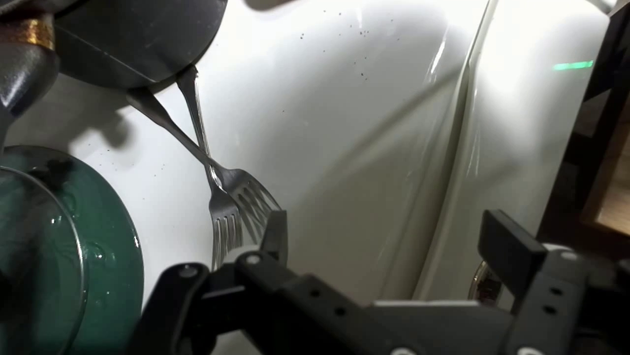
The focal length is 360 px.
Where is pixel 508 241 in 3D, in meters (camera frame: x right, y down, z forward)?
(0.073, 0.024, 0.137)

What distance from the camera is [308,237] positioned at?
0.287 meters

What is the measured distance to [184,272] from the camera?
0.106 m

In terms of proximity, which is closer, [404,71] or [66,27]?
[66,27]

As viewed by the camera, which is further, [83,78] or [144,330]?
[83,78]

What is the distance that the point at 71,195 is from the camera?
29.9 cm

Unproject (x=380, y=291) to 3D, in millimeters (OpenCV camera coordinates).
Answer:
(50, 88, 283)

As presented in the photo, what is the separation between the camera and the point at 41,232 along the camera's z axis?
0.969 feet

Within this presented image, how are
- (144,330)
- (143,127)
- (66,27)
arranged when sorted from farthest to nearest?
1. (143,127)
2. (66,27)
3. (144,330)

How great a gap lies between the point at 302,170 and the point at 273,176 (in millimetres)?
25

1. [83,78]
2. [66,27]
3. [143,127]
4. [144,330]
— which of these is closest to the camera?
[144,330]

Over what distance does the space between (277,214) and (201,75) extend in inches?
8.25

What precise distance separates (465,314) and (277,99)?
0.794 feet

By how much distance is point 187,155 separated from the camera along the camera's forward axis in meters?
0.307

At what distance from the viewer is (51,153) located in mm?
316

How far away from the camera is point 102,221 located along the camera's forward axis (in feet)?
0.978

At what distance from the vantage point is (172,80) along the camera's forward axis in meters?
0.315

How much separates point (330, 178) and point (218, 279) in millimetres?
183

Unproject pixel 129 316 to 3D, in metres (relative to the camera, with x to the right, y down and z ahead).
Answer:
(-0.152, 0.111, 0.293)

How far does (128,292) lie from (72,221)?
0.072m

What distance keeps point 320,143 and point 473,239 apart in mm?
152

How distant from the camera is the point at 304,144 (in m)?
0.294

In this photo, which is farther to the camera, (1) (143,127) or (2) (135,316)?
(1) (143,127)
